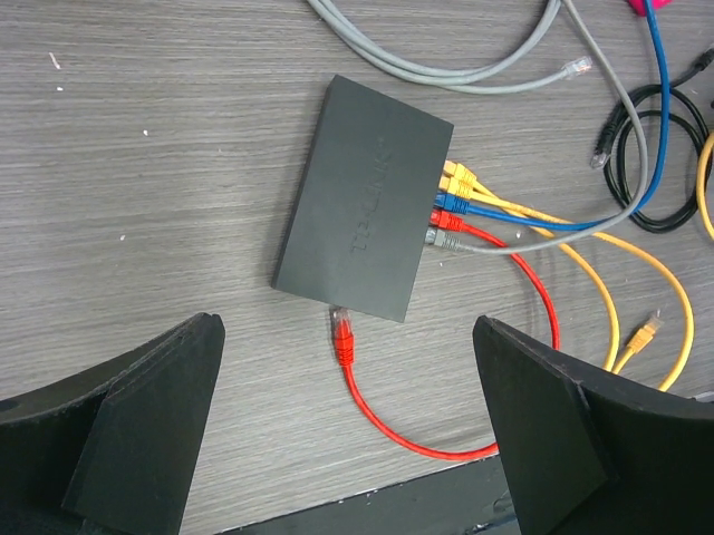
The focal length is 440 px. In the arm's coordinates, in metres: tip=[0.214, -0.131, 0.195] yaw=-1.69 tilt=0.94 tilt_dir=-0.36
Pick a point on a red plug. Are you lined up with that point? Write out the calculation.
Red plug: at (442, 220)
Spot straight below the gripper: (275, 300)
Offset right in the image: about 0.128 m
Offset up in the image: about 0.062 m
Image right, in the arm's axes = (cos(yaw), sin(yaw)) = (cos(-1.69), sin(-1.69)) = (-0.119, -0.993)
Image up, in the arm's axes = (-sin(yaw), cos(yaw)) = (0.993, -0.119)
Move = offset right * image right + offset up * image up = 0.128 * (-0.119, -0.993) + 0.062 * (0.993, -0.119) = (0.046, -0.134) m
Goal = tip + move = (0.214, -0.131) + (0.046, -0.134) = (0.260, -0.265) m
Length of the move = sqrt(0.046^2 + (-0.134)^2) = 0.142 m
Lined up (within 0.02 m)? 0.142 >= 0.02, so no
